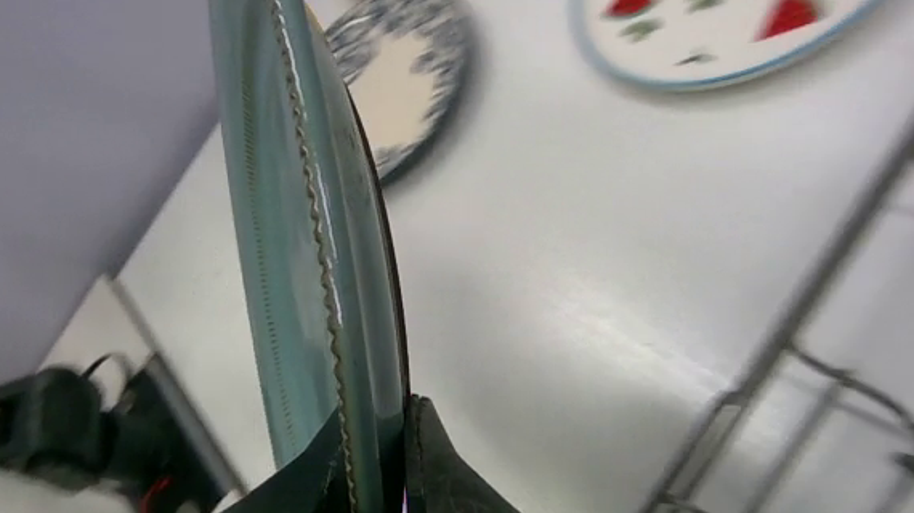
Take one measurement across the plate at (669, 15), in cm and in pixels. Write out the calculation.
Real span ~ 19.5 cm
Opposite edges: (570, 14), (866, 14)
Apparent span = 866 - 570 = 296 px
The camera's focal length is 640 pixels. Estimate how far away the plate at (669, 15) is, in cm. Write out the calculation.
Distance = focal length * real span / apparent span = 640 * 19.5 / 296 = 42.2 cm
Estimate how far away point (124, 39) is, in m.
0.651
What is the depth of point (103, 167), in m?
0.702
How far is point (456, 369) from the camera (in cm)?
43.5
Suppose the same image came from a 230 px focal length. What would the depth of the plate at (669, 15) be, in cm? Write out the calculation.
Distance = focal length * real span / apparent span = 230 * 19.5 / 296 = 15.2 cm
